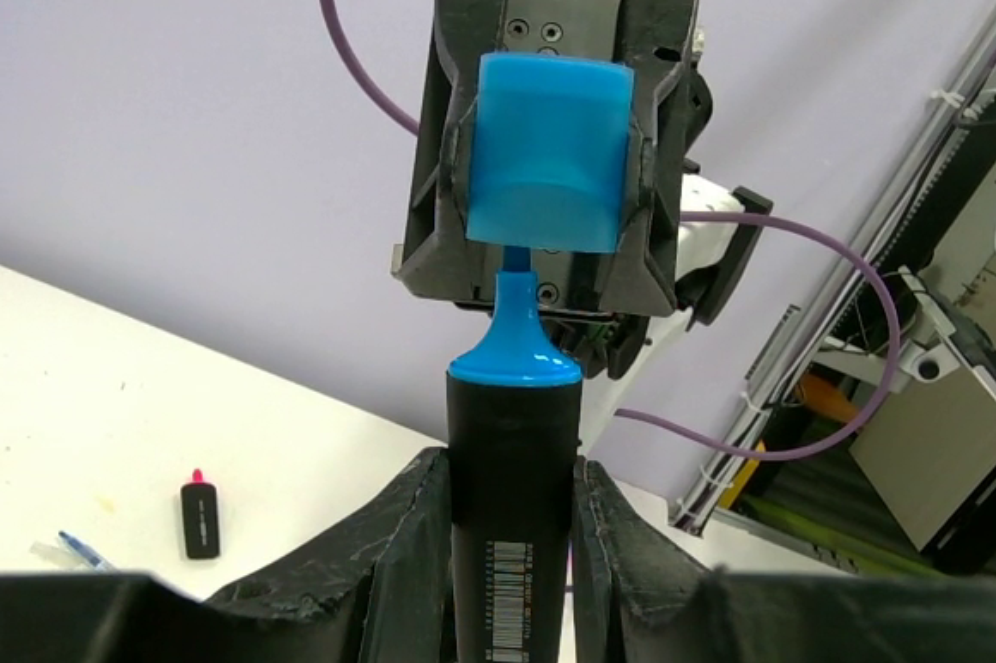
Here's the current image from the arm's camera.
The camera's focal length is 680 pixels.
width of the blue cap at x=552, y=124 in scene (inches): 1.1
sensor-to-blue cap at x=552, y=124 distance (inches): 4.5
